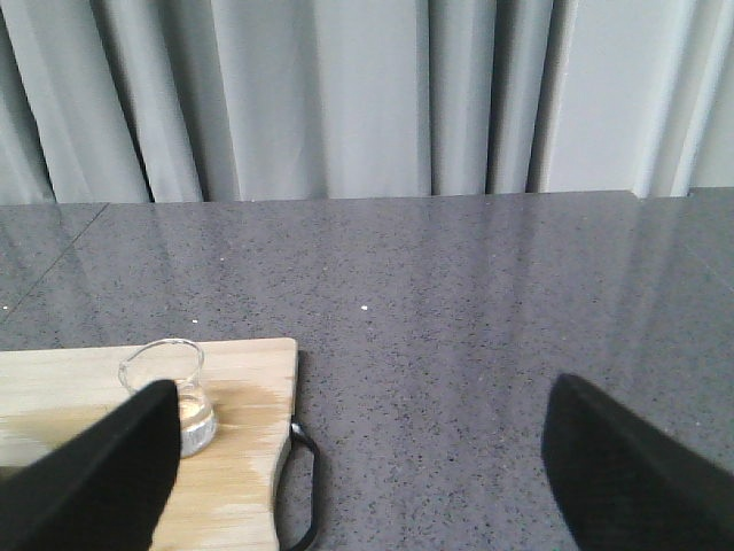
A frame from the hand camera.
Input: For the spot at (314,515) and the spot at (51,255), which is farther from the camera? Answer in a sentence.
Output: Looking at the spot at (314,515) and the spot at (51,255), the one further back is the spot at (51,255).
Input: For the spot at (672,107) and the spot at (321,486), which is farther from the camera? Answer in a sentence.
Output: Looking at the spot at (672,107) and the spot at (321,486), the one further back is the spot at (672,107).
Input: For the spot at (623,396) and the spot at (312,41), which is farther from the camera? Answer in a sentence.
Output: Looking at the spot at (623,396) and the spot at (312,41), the one further back is the spot at (312,41).
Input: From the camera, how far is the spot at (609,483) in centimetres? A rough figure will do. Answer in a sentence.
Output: The camera sees the spot at (609,483) at a depth of 9 cm.
